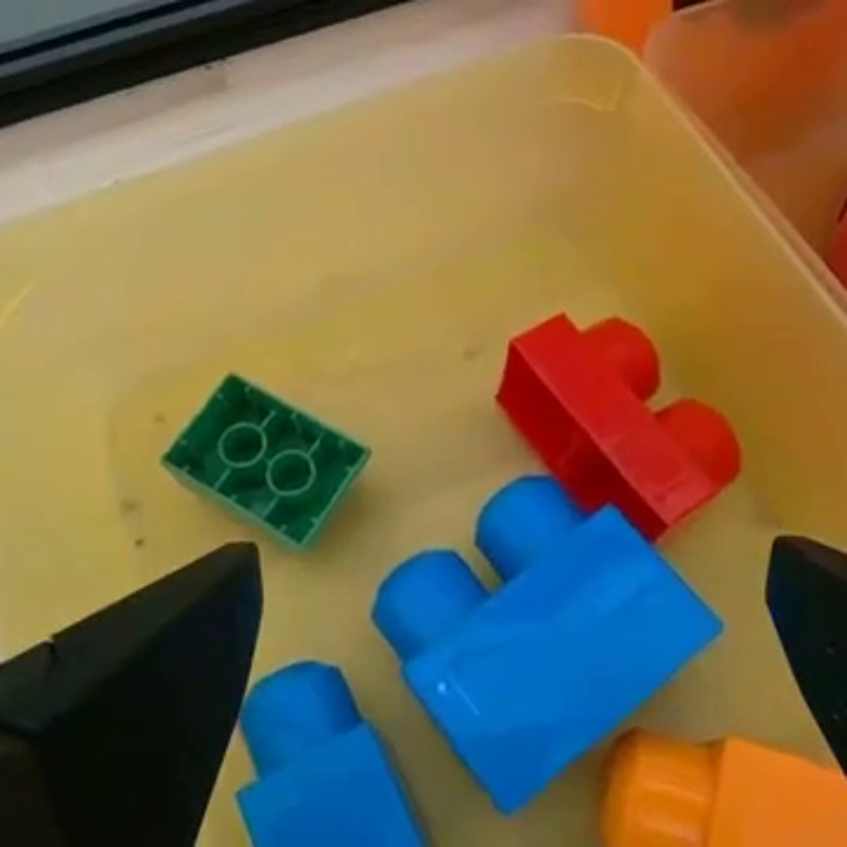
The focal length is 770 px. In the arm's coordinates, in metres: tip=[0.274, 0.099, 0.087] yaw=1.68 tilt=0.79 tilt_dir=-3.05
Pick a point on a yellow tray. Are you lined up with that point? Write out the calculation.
Yellow tray: pixel (34, 307)
Spot straight below the gripper: (480, 648)
Offset right in the image ≈ -0.118 m
Offset up in the image ≈ 0.088 m
Image right, in the arm's axes = (cos(yaw), sin(yaw)) = (cos(1.68), sin(1.68)) = (-0.109, 0.994)
Image up, in the arm's axes = (-sin(yaw), cos(yaw)) = (-0.994, -0.109)
Move = offset right * image right + offset up * image up = -0.118 * (-0.109, 0.994) + 0.088 * (-0.994, -0.109) = (-0.075, -0.127) m
Goal = tip + move = (0.274, 0.099) + (-0.075, -0.127) = (0.199, -0.028) m
Length of the move = sqrt((-0.075)^2 + (-0.127)^2) = 0.147 m
Lined up (within 0.02 m)? 0.147 >= 0.02, so no
